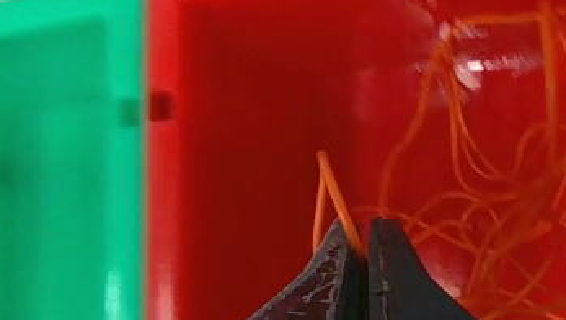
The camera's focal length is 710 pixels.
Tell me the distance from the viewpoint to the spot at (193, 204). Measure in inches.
Somewhere near 6.4 in.
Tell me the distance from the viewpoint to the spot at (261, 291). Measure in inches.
Somewhere near 7.2 in.
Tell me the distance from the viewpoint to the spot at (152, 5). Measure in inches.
Somewhere near 6.7 in.
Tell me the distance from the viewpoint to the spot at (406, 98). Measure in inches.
Somewhere near 8.4 in.
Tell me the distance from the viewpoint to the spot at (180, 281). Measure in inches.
Somewhere near 6.3 in.
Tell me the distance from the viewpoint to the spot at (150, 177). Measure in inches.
Somewhere near 6.5 in.
